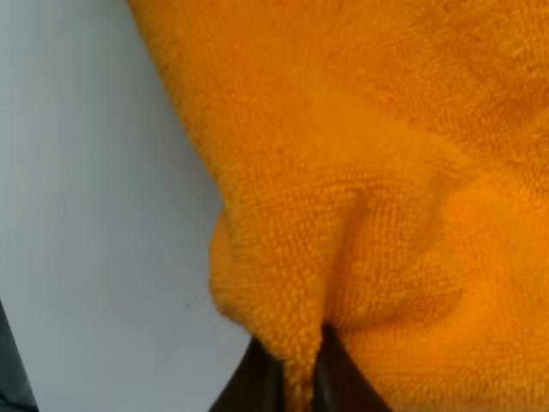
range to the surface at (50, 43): 18.1cm.
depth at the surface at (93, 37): 17.4cm.
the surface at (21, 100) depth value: 19.2cm.
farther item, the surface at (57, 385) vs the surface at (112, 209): The surface at (57, 385).
